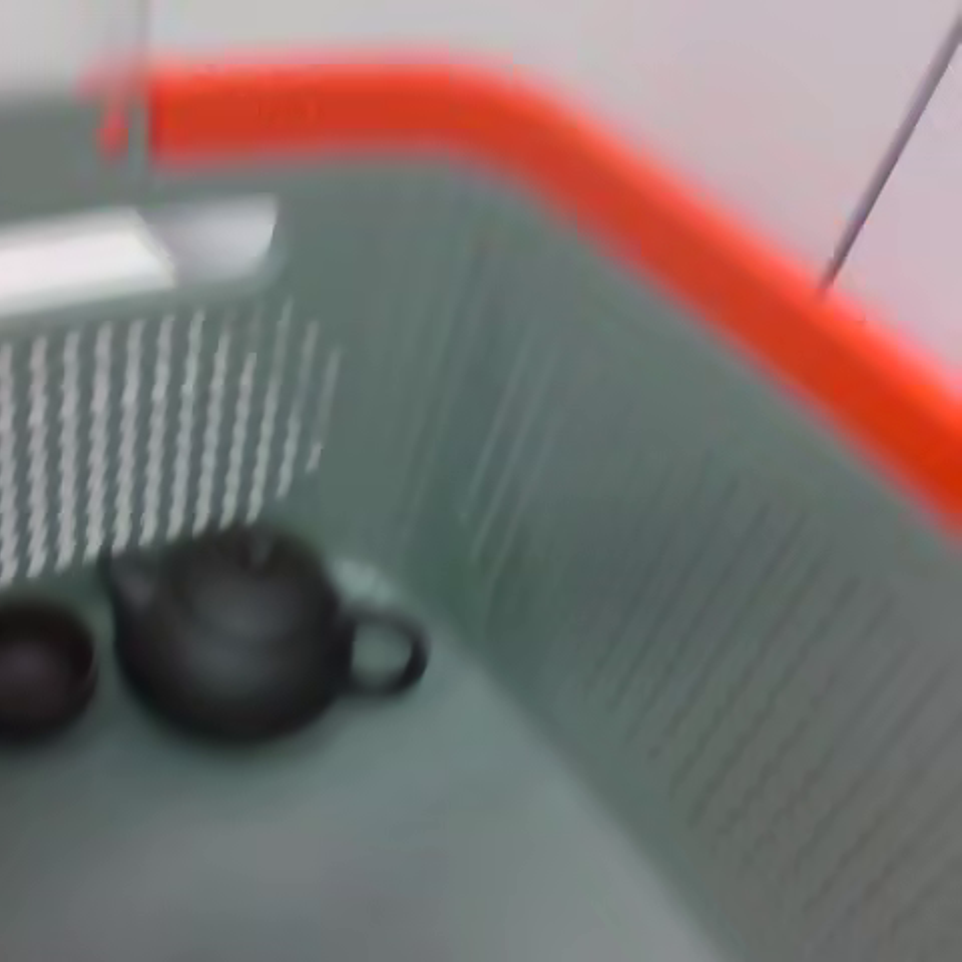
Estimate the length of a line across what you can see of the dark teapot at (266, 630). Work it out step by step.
Physical span ≈ 6.8 cm
Endpoints: (240, 527), (292, 729)
Span in pixels = sqrt((292 - 240)^2 + (729 - 527)^2) = 209 px
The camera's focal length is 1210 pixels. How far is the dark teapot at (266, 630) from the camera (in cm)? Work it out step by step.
Distance = focal length * physical span / span in pixels = 1210 * 6.8 / 209 = 39.4 cm
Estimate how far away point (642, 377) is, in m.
0.35
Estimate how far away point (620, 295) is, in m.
0.34
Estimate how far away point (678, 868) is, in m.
0.39
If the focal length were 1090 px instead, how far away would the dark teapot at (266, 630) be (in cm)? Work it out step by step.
Distance = focal length * physical span / span in pixels = 1090 * 6.8 / 209 = 35.5 cm
